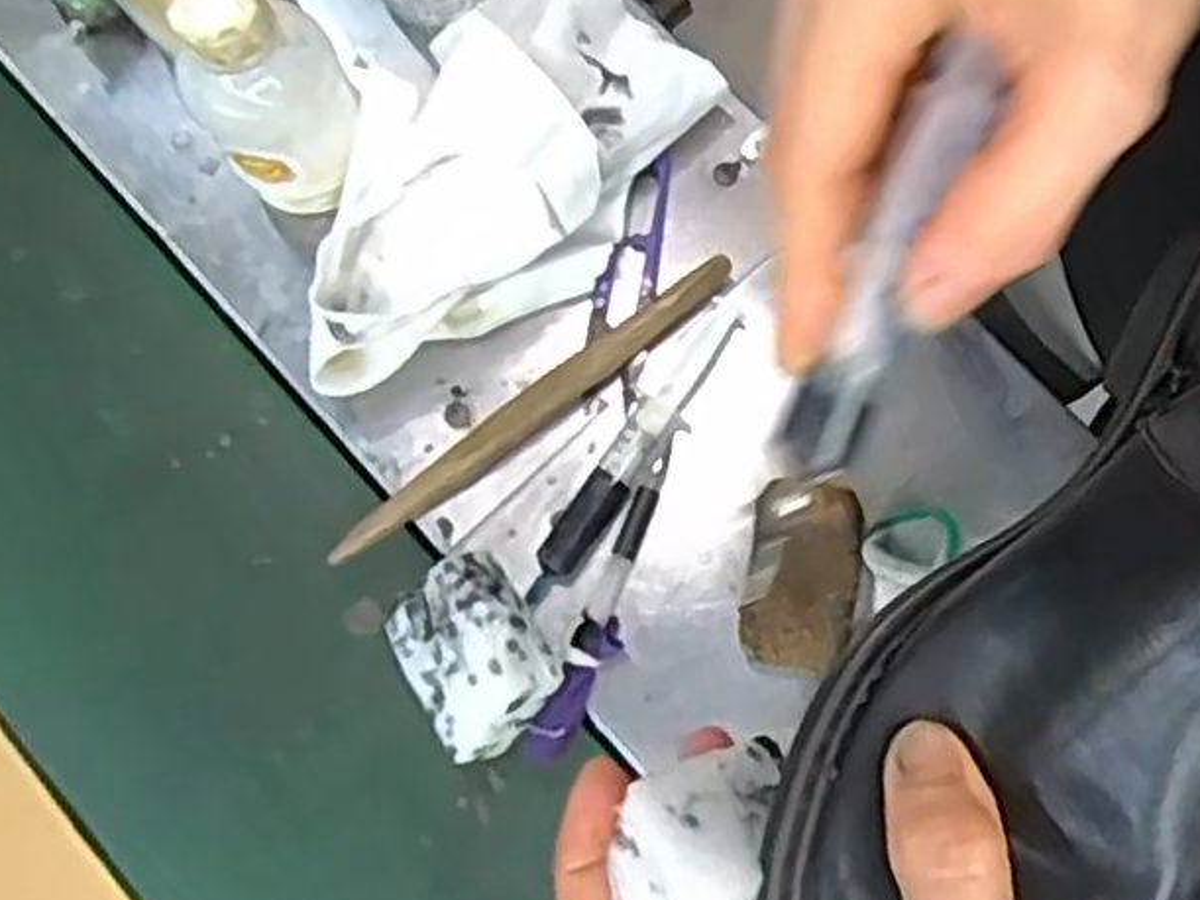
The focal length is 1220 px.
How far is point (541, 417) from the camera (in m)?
0.50
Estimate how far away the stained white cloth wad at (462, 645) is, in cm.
47.2
